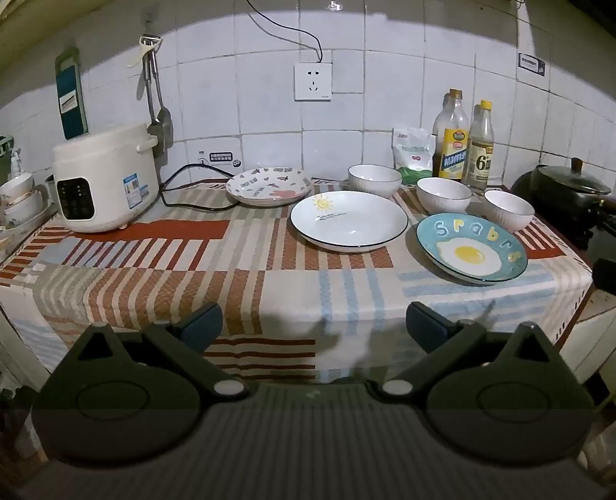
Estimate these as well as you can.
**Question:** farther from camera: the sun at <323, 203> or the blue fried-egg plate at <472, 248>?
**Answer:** The more distant is the sun.

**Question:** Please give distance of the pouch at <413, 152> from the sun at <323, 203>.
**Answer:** They're about 29.6 cm apart.

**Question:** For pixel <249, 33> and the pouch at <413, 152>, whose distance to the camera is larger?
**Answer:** I think the pouch at <413, 152>.

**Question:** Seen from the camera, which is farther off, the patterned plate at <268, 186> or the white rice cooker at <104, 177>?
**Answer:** Probably the patterned plate.

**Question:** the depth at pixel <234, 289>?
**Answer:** I'd estimate 38.0 cm.

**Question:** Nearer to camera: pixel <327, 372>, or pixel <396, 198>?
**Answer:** Pixel <327, 372>, it seems.

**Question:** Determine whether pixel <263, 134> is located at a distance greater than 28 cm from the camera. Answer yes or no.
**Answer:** Yes

